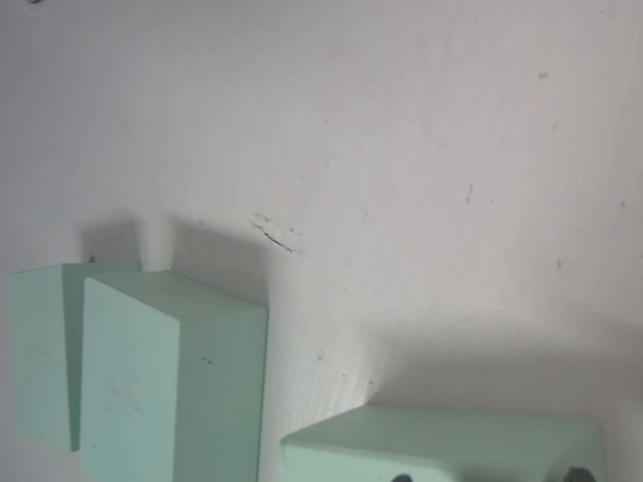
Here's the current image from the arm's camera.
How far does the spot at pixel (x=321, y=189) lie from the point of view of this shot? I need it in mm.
About 179 mm from the camera.
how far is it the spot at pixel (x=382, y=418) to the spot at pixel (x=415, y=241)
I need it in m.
It comes to 0.053 m.
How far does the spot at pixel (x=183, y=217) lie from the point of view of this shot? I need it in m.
0.251 m or so.
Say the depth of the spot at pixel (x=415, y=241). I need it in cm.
14.6 cm.
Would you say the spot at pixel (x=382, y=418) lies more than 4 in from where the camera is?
yes
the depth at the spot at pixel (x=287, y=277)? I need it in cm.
About 19.5 cm from the camera.
